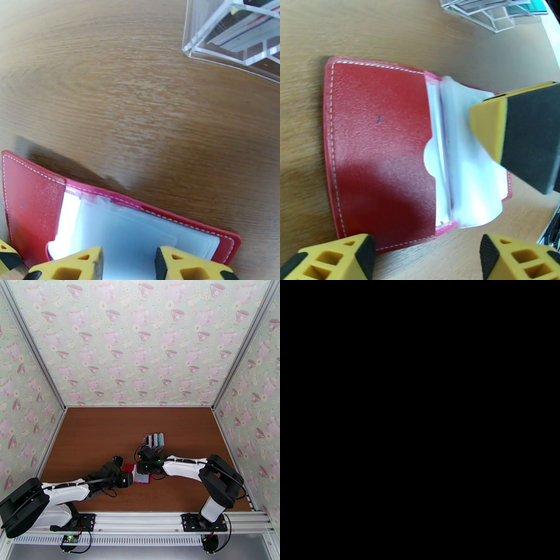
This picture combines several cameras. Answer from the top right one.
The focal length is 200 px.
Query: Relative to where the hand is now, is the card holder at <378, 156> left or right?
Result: Left.
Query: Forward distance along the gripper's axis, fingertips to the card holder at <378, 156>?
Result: 2.4 centimetres.
